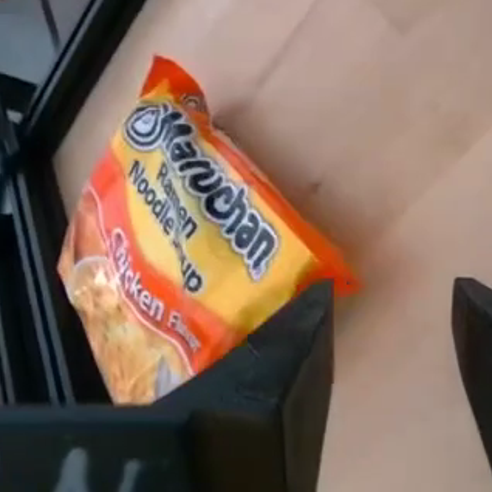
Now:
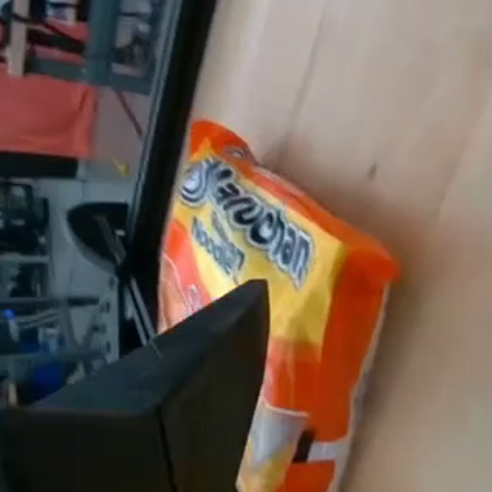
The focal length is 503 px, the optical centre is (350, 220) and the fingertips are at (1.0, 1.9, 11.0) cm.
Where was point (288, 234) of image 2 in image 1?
[249, 219]
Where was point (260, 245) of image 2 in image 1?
[215, 219]
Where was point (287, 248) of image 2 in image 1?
[244, 232]
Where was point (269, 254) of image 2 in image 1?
[223, 231]
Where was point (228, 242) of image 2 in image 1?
[176, 203]
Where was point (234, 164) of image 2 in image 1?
[193, 119]
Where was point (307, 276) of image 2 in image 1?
[267, 271]
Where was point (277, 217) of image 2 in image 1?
[238, 196]
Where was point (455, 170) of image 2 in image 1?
[408, 207]
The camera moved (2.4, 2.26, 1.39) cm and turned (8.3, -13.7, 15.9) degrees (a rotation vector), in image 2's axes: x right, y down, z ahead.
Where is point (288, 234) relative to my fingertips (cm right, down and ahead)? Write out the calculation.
Match in image 1: (249, 219)
Lens distortion: small
With the camera's turn undone = (249, 219) rotated by (-8.3, 13.7, -15.9) degrees = (382, 302)
Disparity in x = 382 - 288 = 94 px
Pixels from centre = 382 - 350 = 32 px
Depth = (focal length × move right - pixels from centre × move ahead) / disparity = (503 × 2.4 - 32 × 1.39) / 94 = (1207.2 - 44.48) / 94 = 1162.72 / 94 = 12.4 cm
Right of the camera = (x - centre x) × depth / focal length = (288 - 350) × 12.4 / 503 = -1.5 cm
Down from the camera = (y - centre y) × depth / focal length = (234 - 220) × 12.4 / 503 = 0.3 cm
Offset = (right, down, depth) - fingertips = (-1.5, 0.3, 12.4) - (1.0, 1.9, 11.0) = (-2.5, -1.6, 1.4) cm
Between the fingers? no
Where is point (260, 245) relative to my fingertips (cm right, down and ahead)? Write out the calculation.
Match in image 1: (215, 219)
Lens distortion: small
With the camera's turn undone = (215, 219) rotated by (-8.3, 13.7, -15.9) degrees = (351, 311)
Disparity in x = 351 - 260 = 91 px
Pixels from centre = 351 - 350 = 1 px
Depth = (focal length × move right - pixels from centre × move ahead) / disparity = (503 × 2.4 - 1 × 1.39) / 91 = (1207.2 - 1.39) / 91 = 1205.81 / 91 = 13.3 cm
Right of the camera = (x - centre x) × depth / focal length = (260 - 350) × 13.3 / 503 = -2.4 cm
Down from the camera = (y - centre y) × depth / focal length = (245 - 220) × 13.3 / 503 = 0.7 cm
Offset = (right, down, depth) - fingertips = (-2.4, 0.7, 13.3) - (1.0, 1.9, 11.0) = (-3.4, -1.2, 2.3) cm
Between the fingers? no
